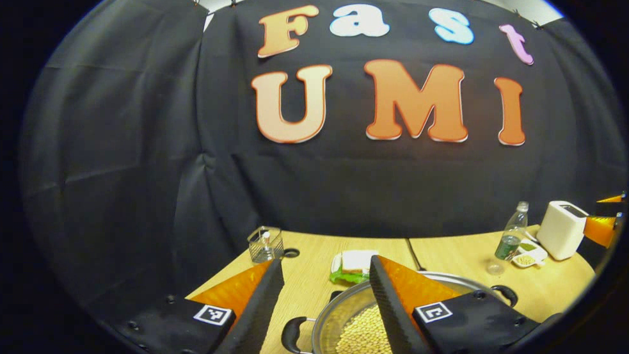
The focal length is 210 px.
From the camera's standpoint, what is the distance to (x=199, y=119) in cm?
74.9

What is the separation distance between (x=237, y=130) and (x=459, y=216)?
88.2 cm

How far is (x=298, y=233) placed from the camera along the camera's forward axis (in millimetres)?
738

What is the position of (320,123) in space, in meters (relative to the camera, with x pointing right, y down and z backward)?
(0.017, -0.184, -0.605)

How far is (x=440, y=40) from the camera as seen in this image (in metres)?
0.430

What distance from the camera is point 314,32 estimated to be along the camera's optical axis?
1.772ft

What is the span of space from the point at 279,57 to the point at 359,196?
60.5cm

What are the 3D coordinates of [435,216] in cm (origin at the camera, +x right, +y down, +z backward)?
(40.1, 15.3, -58.7)

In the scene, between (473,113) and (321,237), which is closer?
(473,113)

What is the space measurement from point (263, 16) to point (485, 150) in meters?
1.008

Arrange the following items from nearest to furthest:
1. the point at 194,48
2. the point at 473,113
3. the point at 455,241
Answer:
1. the point at 473,113
2. the point at 455,241
3. the point at 194,48

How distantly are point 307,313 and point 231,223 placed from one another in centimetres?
55.5

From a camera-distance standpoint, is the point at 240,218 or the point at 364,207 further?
the point at 240,218

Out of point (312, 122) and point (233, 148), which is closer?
point (312, 122)

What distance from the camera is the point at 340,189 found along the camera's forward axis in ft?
2.102

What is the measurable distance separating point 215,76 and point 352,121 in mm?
622

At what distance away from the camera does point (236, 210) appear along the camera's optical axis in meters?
0.785

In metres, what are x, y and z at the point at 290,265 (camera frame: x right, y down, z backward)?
(-0.073, 0.306, -0.568)

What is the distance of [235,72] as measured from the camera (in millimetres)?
664

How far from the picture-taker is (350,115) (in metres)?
0.576

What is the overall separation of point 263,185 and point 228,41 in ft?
2.351

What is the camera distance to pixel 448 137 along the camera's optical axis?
0.523 meters

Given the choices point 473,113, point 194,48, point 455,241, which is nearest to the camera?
point 473,113
